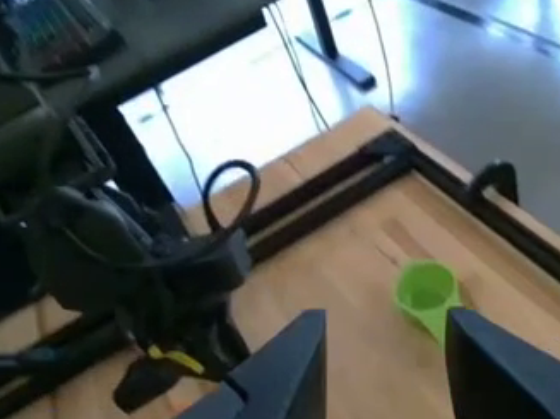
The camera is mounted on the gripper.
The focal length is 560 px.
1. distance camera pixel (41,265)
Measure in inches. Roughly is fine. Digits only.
14
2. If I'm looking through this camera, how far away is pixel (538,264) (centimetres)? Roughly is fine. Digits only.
57
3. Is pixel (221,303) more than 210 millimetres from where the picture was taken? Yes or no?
Yes.
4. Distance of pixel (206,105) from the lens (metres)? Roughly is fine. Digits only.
2.81
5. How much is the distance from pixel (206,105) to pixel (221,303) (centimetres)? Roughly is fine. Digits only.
244
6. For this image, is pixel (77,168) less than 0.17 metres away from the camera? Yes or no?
No.
